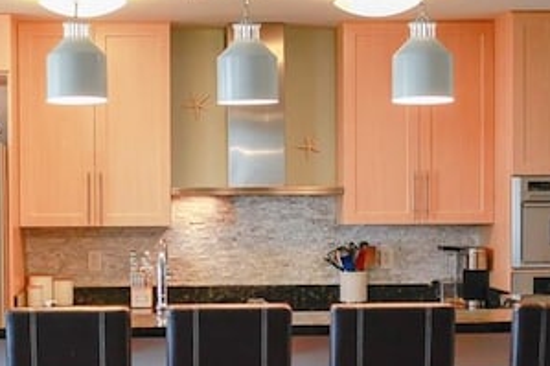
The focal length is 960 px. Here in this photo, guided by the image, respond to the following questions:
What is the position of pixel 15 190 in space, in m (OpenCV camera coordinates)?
(-1.32, 0.03, 4.81)

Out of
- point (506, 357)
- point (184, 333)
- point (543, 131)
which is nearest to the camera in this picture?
point (184, 333)

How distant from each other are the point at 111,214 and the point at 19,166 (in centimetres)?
53

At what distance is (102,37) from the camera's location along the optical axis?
195 inches

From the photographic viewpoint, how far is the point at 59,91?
10.0ft

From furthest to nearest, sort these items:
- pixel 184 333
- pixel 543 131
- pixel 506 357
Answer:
pixel 543 131 → pixel 506 357 → pixel 184 333

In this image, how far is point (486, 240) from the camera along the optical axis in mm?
5368

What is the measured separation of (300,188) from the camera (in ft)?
17.1

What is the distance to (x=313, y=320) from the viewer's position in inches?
124

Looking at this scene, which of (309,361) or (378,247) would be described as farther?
(378,247)

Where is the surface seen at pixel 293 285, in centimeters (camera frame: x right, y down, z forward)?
(10, 58, 542)

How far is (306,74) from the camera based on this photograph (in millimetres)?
5320

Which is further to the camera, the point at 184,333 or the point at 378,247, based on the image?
the point at 378,247

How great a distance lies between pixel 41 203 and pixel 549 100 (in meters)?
2.61

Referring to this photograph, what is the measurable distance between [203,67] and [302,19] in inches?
23.5

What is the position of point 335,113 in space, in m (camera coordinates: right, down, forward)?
(0.32, -0.38, 5.32)

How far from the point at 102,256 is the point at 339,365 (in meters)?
2.69

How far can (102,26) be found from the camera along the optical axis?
4944mm

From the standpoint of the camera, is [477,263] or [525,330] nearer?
[525,330]

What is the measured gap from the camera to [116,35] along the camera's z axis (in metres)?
4.96

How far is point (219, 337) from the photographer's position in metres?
2.78

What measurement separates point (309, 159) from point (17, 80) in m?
1.61

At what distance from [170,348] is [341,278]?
8.42 ft
